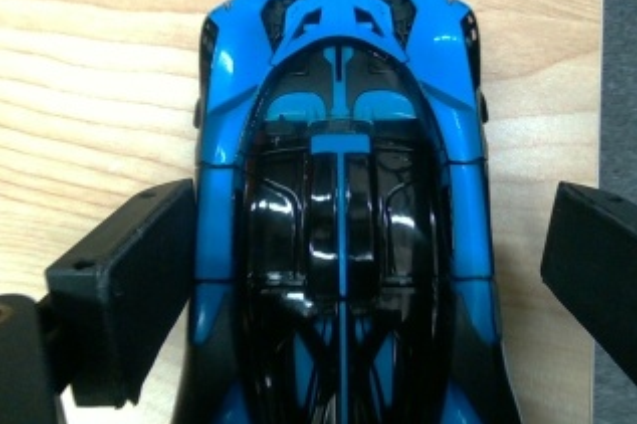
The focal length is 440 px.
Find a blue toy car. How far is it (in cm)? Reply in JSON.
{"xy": [344, 312], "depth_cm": 7.8}
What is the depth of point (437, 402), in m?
0.074
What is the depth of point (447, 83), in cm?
8.7
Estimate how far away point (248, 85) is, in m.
0.089
